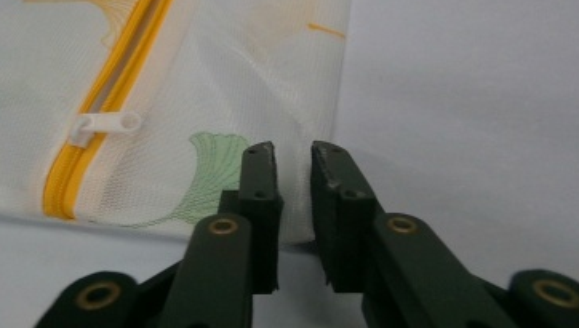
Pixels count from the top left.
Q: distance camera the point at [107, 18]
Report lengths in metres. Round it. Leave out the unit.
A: 0.16
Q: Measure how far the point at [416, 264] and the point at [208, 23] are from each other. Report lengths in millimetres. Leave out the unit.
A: 133
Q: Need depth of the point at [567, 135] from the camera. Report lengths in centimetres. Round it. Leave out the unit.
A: 12
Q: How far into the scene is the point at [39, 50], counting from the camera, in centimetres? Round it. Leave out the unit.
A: 16
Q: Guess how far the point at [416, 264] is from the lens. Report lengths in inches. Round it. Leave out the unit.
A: 2
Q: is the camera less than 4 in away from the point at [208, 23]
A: no
